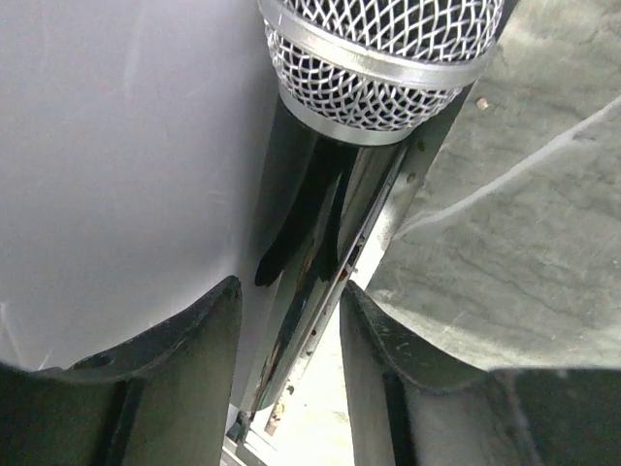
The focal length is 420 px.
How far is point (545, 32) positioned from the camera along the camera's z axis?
8.5 centimetres

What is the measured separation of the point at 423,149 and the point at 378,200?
0.02 meters

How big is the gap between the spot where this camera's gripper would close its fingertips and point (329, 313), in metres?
0.03

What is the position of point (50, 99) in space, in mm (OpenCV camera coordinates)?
(-39, -20, 62)

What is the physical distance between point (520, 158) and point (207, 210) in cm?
8.1

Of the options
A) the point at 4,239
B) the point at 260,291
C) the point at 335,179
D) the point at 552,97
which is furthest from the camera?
the point at 260,291

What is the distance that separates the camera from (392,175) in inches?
4.75

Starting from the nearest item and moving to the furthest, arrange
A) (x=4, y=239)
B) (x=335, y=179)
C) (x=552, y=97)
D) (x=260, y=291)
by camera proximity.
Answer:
(x=4, y=239) → (x=552, y=97) → (x=335, y=179) → (x=260, y=291)

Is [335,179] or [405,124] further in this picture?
[335,179]

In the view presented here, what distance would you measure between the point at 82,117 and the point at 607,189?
107 mm

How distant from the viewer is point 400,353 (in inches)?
3.19

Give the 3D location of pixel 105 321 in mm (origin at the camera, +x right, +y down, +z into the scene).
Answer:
(-52, 23, 106)

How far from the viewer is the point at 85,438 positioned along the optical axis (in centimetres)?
4.8

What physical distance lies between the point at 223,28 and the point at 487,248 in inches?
3.44

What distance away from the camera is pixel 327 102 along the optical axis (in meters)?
0.09

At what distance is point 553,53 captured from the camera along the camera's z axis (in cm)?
8.6

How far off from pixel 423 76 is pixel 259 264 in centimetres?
8.8

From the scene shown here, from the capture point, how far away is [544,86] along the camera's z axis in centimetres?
9.0

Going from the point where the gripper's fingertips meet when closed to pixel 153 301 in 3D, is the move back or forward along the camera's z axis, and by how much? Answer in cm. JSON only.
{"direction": "back", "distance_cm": 3.1}

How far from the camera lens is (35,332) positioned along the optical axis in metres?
0.09

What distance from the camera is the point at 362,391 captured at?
0.08 meters

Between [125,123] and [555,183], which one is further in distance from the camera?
[555,183]

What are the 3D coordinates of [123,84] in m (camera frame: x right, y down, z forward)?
(-0.032, -0.025, 0.071)

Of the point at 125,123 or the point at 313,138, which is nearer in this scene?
the point at 125,123

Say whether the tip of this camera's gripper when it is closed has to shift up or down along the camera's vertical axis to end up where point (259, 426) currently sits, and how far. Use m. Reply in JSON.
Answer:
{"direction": "down", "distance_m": 0.116}

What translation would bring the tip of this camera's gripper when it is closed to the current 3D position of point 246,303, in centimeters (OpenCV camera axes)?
(-1.8, 0.9, 1.5)

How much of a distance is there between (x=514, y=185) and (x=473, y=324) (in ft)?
0.17
